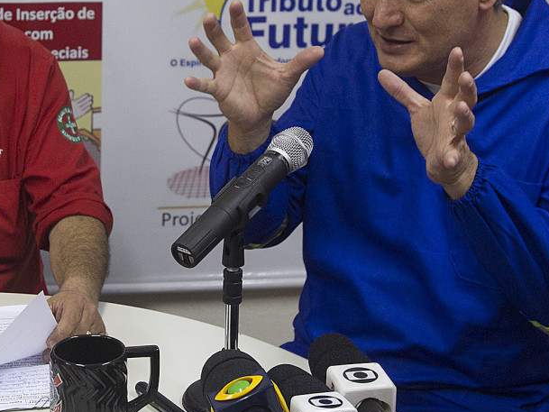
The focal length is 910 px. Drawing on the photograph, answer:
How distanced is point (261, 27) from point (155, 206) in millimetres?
626

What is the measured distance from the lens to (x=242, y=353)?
122 centimetres

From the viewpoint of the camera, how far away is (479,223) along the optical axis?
4.67 feet

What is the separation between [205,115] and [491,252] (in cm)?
141

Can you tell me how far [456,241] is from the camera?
1718mm

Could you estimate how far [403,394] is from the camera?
174cm

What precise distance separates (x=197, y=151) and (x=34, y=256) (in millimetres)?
724

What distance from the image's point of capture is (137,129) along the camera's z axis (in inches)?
105

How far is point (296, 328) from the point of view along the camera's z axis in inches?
76.8

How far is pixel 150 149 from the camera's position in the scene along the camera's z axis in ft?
8.83

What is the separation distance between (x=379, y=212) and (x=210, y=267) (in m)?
1.11

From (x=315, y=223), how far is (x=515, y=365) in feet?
1.53

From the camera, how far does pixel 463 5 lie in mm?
1661

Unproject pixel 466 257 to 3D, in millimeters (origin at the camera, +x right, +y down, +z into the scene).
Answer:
(348, 92, 1704)

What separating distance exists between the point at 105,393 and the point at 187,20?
163cm

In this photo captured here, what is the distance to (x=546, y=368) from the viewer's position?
173 cm

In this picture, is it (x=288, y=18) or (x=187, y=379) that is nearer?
(x=187, y=379)

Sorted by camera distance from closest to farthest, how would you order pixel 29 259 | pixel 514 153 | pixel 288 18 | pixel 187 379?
pixel 187 379 → pixel 514 153 → pixel 29 259 → pixel 288 18

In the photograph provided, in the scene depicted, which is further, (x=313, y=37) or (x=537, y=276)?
(x=313, y=37)

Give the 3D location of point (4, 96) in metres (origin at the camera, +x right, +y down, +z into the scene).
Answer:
(-0.62, -0.25, 2.01)

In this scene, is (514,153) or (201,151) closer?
(514,153)

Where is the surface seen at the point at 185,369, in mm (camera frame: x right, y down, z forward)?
(-141, 255, 1431)

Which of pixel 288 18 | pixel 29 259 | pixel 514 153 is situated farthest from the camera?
pixel 288 18
